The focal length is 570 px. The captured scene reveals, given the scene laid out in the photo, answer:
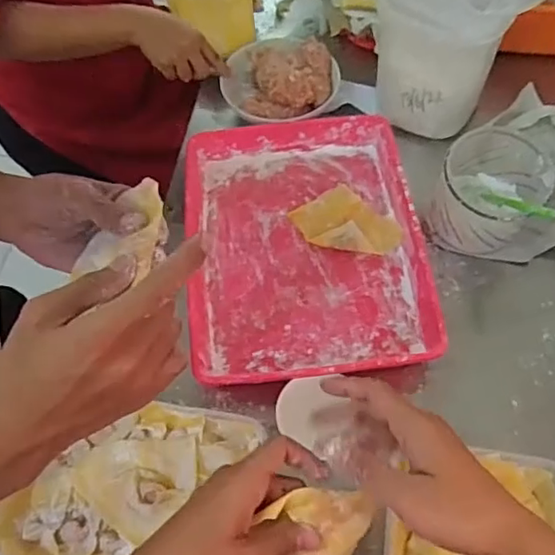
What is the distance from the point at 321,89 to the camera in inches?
31.62

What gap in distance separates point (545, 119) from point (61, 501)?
2.386 feet

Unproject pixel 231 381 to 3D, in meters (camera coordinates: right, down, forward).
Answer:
(-0.048, 0.110, 0.605)

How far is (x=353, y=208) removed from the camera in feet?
2.48

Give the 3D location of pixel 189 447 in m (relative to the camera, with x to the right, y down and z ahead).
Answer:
(-0.086, 0.165, 0.556)

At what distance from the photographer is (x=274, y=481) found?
392 mm

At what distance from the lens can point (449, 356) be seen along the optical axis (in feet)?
2.15

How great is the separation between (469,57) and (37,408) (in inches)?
24.71

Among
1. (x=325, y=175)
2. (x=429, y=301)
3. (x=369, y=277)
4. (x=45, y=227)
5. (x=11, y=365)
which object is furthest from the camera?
(x=325, y=175)

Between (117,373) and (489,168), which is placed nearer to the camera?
(117,373)

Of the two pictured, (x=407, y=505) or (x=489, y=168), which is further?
(x=489, y=168)

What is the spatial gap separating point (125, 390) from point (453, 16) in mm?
561

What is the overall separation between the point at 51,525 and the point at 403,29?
66.8cm

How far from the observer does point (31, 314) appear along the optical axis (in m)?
0.35

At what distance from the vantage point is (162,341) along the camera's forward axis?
37.8 cm

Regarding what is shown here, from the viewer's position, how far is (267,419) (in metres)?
0.62

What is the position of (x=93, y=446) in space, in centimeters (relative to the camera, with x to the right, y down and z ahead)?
(-17.8, 16.4, 55.8)

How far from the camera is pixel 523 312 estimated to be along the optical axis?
2.241ft

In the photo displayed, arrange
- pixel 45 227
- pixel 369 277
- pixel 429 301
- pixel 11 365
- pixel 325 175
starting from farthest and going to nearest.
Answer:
1. pixel 325 175
2. pixel 369 277
3. pixel 429 301
4. pixel 45 227
5. pixel 11 365

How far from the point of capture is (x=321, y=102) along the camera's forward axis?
0.82 m

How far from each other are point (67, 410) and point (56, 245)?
0.553 ft

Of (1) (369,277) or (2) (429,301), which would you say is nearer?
(2) (429,301)

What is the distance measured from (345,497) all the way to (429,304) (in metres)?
0.30
